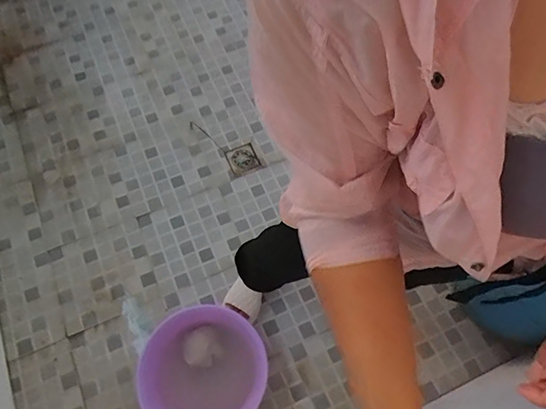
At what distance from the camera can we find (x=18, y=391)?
1236mm

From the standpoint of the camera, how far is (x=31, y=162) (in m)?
1.536

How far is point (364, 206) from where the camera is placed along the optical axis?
0.351 metres

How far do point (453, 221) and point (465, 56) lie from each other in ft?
0.365

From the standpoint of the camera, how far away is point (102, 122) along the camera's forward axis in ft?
5.267

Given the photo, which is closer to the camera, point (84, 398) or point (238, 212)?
point (84, 398)

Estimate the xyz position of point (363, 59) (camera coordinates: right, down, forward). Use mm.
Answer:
(47, -74, 220)

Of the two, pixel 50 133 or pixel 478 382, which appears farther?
pixel 50 133

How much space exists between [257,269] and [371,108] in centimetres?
100.8

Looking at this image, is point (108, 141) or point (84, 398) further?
point (108, 141)

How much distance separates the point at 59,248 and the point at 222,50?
3.102 ft

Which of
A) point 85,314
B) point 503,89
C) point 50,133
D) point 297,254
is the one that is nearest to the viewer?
point 503,89

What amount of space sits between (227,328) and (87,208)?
635 millimetres

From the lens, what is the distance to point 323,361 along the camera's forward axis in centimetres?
128.2

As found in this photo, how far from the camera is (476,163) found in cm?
23.4

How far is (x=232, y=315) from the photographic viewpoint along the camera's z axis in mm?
1303

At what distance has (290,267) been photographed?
1.217 meters

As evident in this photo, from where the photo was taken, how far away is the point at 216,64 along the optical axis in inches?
65.15

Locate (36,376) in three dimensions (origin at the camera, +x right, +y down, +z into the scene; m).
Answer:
(-0.688, 0.501, 1.248)

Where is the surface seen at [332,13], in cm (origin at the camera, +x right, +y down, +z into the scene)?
(2.9, -9.4, 21.0)

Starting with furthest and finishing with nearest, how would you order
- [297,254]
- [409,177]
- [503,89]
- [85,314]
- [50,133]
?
[50,133] > [85,314] > [297,254] > [409,177] > [503,89]

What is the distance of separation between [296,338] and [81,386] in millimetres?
644

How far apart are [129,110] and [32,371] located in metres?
0.922
